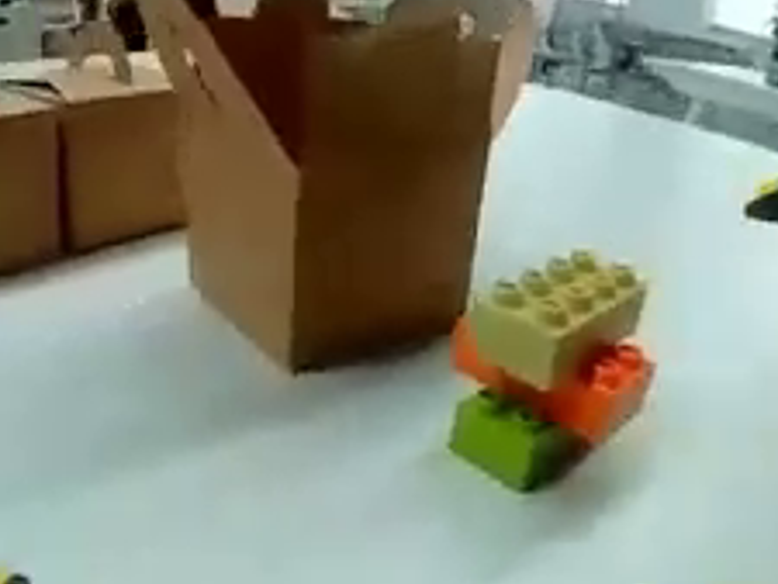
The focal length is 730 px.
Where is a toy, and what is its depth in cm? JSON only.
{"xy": [544, 319], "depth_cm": 21.0}
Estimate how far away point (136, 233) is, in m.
0.403
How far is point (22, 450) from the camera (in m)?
0.225
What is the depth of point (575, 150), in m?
0.689
